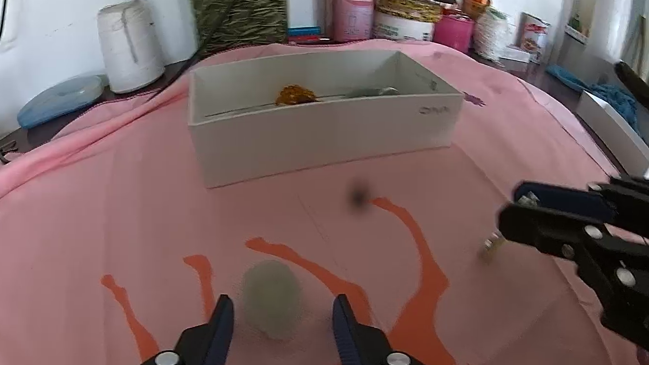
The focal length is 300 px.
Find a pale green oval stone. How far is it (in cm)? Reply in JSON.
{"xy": [272, 307], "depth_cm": 13.2}
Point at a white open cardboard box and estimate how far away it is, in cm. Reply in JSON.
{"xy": [322, 135], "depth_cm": 17.2}
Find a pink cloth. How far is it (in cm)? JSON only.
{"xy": [63, 247], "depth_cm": 15.7}
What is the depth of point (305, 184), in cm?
18.1
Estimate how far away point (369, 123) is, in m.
0.17
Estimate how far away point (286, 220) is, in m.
0.16
